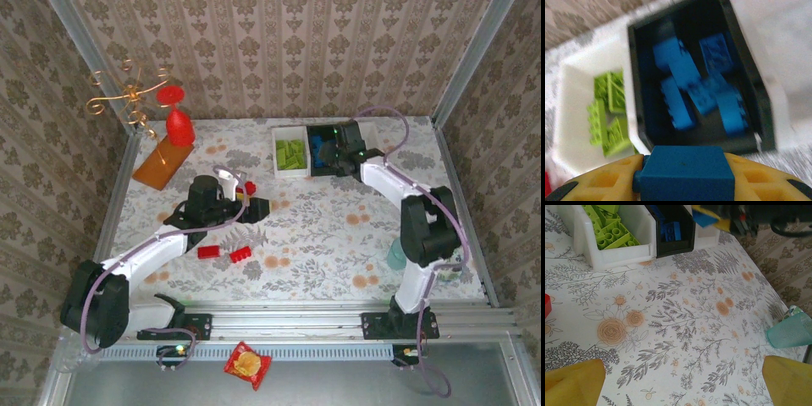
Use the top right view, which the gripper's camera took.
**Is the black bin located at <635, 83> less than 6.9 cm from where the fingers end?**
no

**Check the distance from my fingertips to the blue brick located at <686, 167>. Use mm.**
around 29 mm

